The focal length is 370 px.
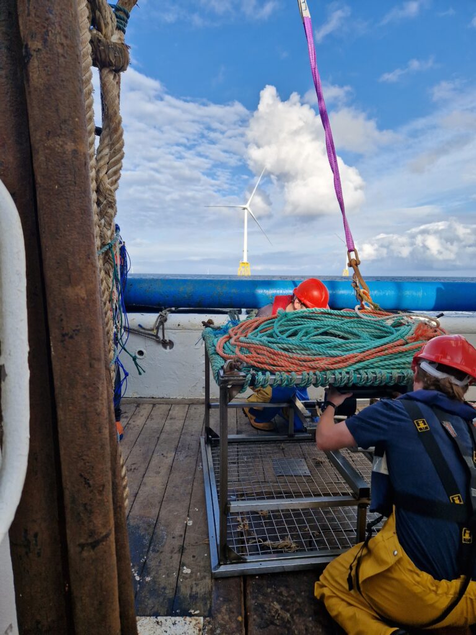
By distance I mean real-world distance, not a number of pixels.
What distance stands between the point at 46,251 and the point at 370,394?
162 centimetres

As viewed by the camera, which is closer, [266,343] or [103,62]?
[103,62]

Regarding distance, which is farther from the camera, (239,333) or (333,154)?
(333,154)

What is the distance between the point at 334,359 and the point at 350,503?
2.43 feet

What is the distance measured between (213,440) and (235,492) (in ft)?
2.26

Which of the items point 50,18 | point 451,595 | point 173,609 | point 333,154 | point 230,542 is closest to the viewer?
point 50,18

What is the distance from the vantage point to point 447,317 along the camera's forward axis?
4000 mm

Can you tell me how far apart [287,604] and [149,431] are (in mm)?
1964

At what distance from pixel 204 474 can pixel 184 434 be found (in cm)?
74

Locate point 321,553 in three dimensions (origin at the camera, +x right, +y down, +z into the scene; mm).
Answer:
(410, 1159, 1813)

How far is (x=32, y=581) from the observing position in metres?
0.81

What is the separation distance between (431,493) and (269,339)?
3.23 feet

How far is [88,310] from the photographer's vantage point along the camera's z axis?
2.48 ft

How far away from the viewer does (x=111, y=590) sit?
0.83 meters

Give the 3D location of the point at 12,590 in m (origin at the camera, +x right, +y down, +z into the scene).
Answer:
(-0.48, 0.58, 0.79)

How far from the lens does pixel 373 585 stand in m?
1.37

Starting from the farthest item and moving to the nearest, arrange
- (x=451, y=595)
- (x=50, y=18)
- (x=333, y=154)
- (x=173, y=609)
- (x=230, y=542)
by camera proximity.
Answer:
(x=333, y=154)
(x=230, y=542)
(x=173, y=609)
(x=451, y=595)
(x=50, y=18)

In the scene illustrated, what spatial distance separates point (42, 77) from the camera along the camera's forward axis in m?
0.70

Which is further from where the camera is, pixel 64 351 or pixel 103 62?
pixel 103 62

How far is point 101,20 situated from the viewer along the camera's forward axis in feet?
4.09

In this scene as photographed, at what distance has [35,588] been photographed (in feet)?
2.68

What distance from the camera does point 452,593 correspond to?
1245 millimetres

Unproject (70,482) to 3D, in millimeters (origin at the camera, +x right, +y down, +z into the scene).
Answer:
(-348, 342, 766)
